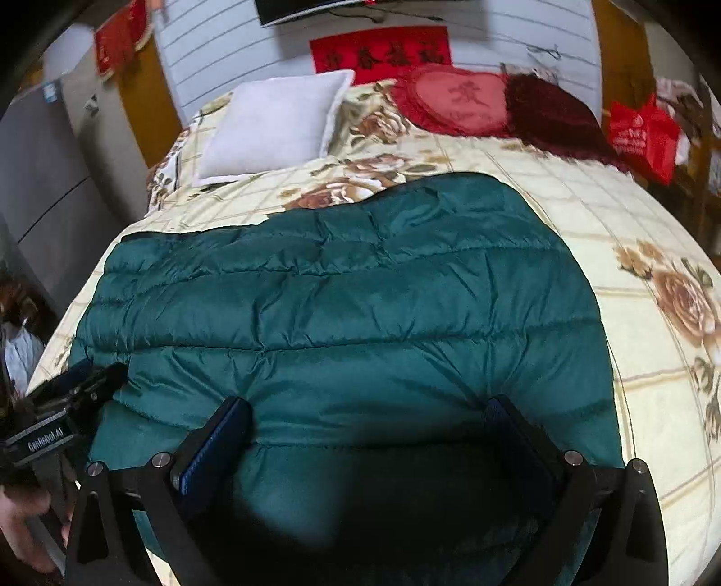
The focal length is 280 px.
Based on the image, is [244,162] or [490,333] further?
[244,162]

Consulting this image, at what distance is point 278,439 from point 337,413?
0.027 meters

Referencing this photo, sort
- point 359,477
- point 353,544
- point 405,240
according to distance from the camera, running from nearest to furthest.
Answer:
point 353,544 < point 359,477 < point 405,240

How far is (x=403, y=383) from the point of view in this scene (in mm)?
105

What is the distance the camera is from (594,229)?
246 millimetres

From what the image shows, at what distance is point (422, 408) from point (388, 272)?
0.064 metres

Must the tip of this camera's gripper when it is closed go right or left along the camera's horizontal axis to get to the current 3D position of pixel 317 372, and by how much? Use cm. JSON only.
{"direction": "left", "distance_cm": 1.9}

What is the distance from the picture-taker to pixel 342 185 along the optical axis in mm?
414

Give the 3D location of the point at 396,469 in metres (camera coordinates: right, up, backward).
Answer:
(0.012, -0.054, -0.091)

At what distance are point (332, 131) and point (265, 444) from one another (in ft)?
2.451

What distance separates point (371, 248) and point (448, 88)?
90.0 cm

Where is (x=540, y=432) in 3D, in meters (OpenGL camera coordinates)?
(0.058, -0.037, -0.072)

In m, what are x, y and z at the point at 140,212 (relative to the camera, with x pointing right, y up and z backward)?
(-1.341, 0.655, -1.185)

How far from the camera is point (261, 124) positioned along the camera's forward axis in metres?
0.556

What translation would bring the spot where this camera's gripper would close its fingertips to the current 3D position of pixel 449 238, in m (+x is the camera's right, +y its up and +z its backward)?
(0.046, 0.081, -0.011)

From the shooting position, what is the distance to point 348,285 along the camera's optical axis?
12.8 centimetres

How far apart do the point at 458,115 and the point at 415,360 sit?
89.8cm

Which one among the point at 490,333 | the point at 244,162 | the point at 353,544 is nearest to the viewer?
the point at 353,544

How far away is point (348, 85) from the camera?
0.579 m

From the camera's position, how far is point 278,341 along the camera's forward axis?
11.7 centimetres

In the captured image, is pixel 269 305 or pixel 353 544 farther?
pixel 269 305

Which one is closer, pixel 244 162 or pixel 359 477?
pixel 359 477

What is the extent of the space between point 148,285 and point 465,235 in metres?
0.214

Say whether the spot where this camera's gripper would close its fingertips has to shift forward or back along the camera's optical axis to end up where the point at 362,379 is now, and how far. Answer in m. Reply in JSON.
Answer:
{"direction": "back", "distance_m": 0.023}

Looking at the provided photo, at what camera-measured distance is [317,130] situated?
0.580 m

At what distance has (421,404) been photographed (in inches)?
4.05

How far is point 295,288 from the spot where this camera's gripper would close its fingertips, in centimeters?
6.2
